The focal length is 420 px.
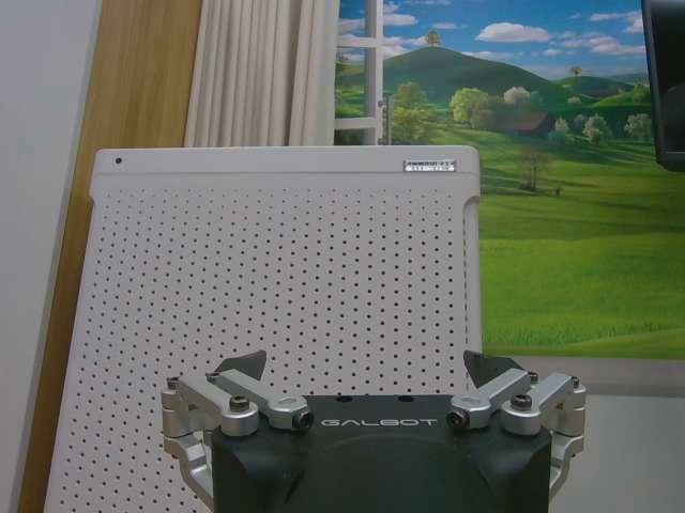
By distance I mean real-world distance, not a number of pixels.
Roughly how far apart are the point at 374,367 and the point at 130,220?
39.2 cm

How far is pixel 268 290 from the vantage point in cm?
55.2

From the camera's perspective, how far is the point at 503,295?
40.83 inches

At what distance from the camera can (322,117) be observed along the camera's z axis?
3.416 ft

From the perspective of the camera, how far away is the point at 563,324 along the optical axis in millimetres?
1011

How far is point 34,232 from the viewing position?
63.1 cm

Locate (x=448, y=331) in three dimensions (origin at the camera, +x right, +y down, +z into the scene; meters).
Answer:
(0.131, 0.086, 0.525)

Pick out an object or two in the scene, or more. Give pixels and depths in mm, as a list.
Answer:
- white appliance (284, 279): 553 mm

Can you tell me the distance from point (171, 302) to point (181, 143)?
57.3 centimetres

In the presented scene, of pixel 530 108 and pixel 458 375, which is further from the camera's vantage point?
pixel 530 108

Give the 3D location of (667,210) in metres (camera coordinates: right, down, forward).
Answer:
(0.805, -0.132, 1.038)

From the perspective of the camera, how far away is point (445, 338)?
1.717ft

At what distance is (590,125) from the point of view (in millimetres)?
1098

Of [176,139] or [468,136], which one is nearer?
[176,139]

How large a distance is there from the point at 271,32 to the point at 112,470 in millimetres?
1019

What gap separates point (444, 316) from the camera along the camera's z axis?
1.733 feet

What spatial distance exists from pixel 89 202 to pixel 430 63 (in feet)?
3.10

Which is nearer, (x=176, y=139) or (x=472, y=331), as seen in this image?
(x=472, y=331)
